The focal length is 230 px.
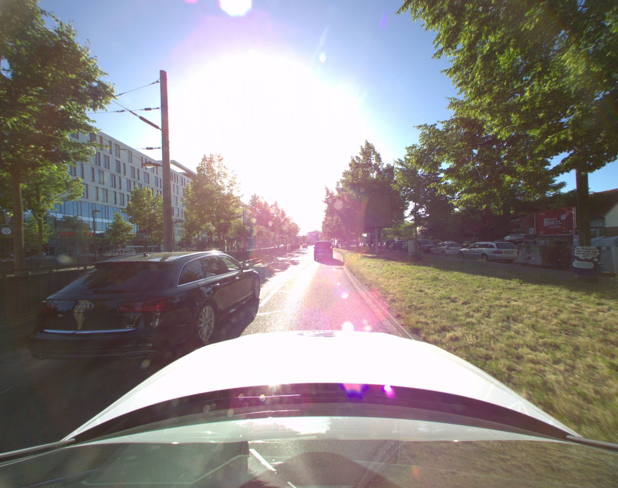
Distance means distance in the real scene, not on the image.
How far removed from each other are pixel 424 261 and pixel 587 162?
31.4 ft

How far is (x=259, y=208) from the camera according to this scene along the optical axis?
23598 mm

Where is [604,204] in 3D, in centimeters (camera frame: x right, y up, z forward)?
(2781, 359, 2210)

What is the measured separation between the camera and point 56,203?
15.2 metres

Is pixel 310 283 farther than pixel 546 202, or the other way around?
pixel 546 202

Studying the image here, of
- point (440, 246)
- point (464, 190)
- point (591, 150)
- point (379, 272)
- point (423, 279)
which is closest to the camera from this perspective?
point (591, 150)

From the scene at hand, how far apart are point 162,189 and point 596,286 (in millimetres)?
14542

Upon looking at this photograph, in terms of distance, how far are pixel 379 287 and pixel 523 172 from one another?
18.0 ft

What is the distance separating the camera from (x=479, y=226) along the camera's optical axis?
36423 millimetres

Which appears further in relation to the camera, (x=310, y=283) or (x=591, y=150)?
(x=310, y=283)

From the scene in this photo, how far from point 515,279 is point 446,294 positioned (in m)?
3.48

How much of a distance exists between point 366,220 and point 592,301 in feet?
48.2

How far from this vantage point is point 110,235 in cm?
3335

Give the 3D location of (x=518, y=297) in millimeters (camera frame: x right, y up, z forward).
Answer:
(4659, -1241, 5261)

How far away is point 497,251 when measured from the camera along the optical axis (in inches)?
606

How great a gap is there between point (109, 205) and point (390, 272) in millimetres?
60007

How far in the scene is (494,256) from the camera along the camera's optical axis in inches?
615

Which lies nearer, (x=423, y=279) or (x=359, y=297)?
(x=359, y=297)

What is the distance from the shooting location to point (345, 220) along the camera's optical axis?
35.9m

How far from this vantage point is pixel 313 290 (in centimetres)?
773

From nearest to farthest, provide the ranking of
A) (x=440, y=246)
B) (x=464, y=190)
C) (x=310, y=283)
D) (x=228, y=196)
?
(x=464, y=190) < (x=310, y=283) < (x=228, y=196) < (x=440, y=246)

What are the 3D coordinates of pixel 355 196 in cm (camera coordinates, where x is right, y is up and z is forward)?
(424, 458, 2324)

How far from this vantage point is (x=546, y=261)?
36.4 feet
